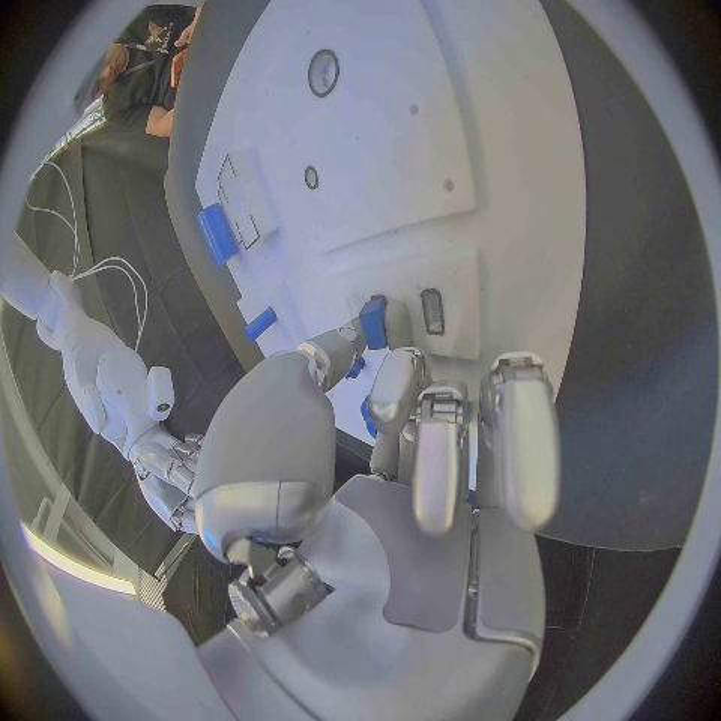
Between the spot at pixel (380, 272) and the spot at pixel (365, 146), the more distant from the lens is the spot at pixel (380, 272).
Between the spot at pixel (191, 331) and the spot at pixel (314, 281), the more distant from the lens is the spot at pixel (191, 331).
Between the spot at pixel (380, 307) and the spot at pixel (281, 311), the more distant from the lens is the spot at pixel (281, 311).
